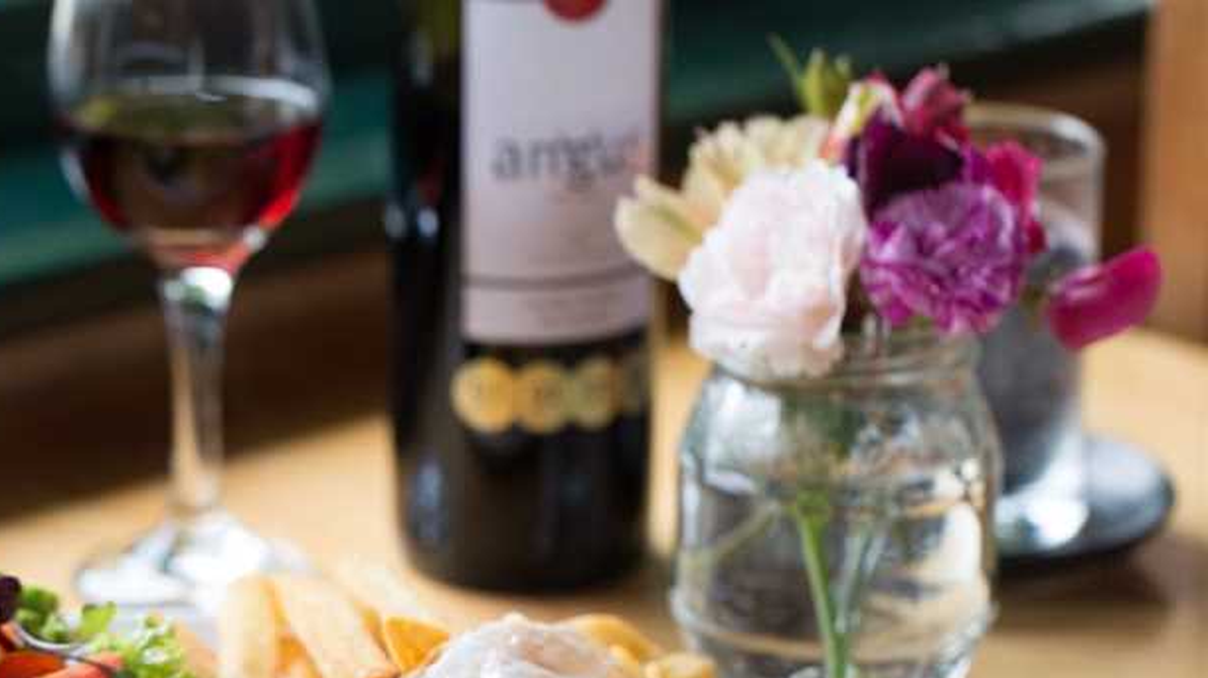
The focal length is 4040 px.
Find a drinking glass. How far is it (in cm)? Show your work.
Pixel: (1027, 340)
Opposite edges: (1035, 550), (1050, 111)
Span in the image = √((1050 - 1035)² + (550 - 111)²) = 439 px
Physical span ≈ 11.7 cm
Distance from the camera = focal length · physical span / span in the image = 4040 · 11.7 / 439 = 107.7 cm
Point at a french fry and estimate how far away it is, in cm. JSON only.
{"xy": [246, 671], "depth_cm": 91.7}
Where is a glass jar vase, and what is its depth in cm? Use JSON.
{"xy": [841, 532], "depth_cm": 96.7}
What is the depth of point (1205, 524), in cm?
113.9
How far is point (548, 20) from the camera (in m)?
1.00
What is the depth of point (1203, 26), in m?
1.29
